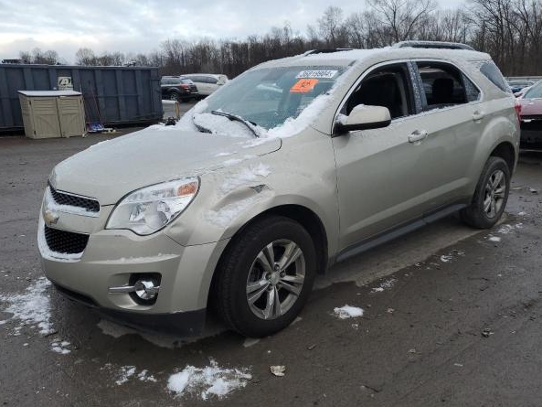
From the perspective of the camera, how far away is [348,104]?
3.62 metres

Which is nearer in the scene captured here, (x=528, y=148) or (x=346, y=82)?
(x=346, y=82)

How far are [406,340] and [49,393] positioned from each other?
2109mm

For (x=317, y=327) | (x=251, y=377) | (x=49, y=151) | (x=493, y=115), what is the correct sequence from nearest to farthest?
(x=251, y=377) → (x=317, y=327) → (x=493, y=115) → (x=49, y=151)

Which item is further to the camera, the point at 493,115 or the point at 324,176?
the point at 493,115

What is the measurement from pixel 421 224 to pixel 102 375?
2.79 metres

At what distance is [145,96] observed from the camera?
1742 centimetres

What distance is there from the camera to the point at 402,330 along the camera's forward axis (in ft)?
10.6

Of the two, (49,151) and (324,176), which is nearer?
(324,176)

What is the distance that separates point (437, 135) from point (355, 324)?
1.80 meters

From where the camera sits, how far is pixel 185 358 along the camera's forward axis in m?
2.94

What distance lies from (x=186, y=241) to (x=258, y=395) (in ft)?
2.97

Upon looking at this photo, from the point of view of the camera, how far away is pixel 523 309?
3.45 m

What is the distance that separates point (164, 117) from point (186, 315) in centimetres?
1801

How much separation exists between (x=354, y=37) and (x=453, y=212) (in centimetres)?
6901

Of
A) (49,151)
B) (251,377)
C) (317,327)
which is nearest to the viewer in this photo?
(251,377)

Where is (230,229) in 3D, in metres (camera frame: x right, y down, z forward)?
(-0.23, 0.14, 2.74)

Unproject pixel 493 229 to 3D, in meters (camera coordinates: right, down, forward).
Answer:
(2.36, 0.27, 5.18)

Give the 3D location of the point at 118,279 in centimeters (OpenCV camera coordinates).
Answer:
(-83, 41, 266)

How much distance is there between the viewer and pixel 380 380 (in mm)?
2707

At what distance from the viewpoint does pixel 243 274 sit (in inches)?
112

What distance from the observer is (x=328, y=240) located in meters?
3.37

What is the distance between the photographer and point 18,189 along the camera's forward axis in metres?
7.60
